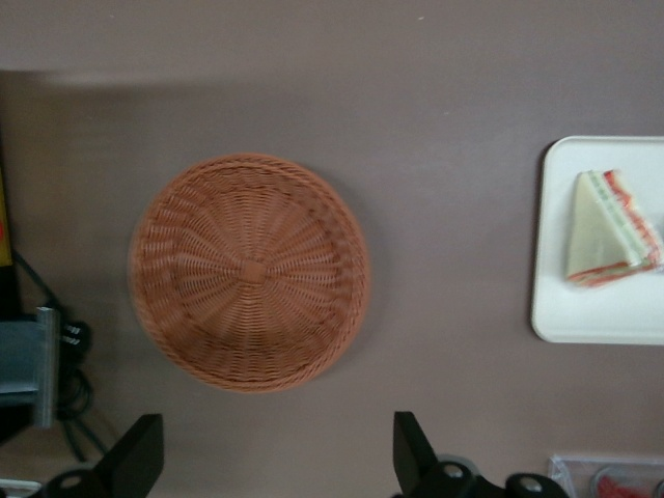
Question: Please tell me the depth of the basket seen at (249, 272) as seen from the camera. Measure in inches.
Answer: It's about 20.5in away.

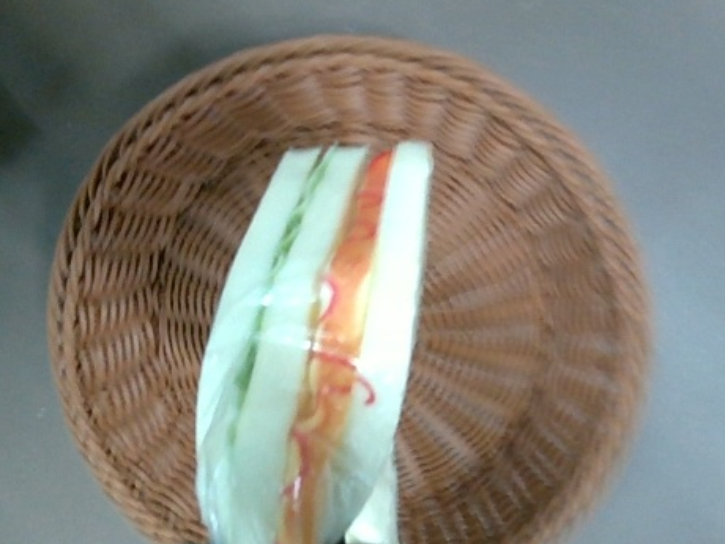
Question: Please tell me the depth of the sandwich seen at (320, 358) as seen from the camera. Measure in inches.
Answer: It's about 5.0in away.

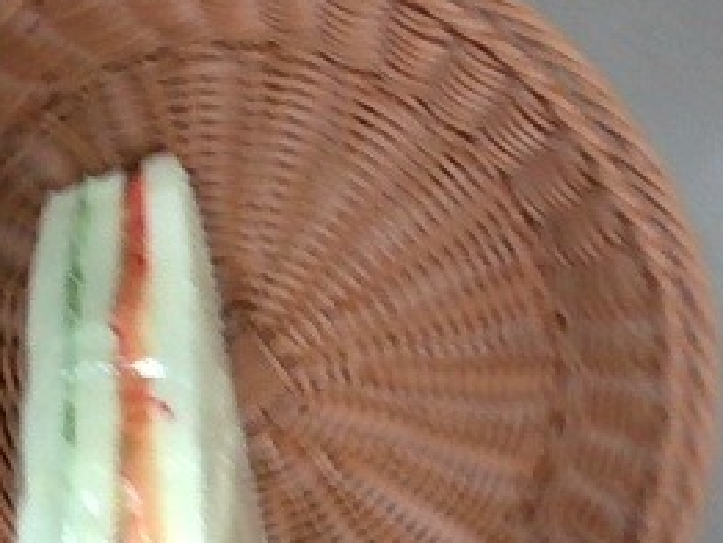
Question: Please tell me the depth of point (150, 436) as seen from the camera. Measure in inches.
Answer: It's about 11.1in away.

